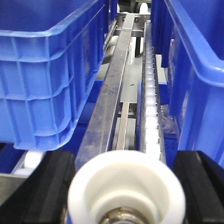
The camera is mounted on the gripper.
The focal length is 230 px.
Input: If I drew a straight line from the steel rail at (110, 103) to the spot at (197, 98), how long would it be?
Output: 196 millimeters
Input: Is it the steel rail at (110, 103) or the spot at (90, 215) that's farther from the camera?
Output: the steel rail at (110, 103)
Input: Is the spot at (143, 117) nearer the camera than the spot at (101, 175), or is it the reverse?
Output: the spot at (101, 175)
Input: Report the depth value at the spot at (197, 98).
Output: 232 millimeters
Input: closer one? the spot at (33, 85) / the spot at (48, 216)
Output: the spot at (48, 216)
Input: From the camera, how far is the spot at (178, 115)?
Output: 354 millimeters
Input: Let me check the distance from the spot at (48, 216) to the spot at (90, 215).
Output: 12 millimeters
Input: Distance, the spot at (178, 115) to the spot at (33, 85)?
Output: 211 millimeters
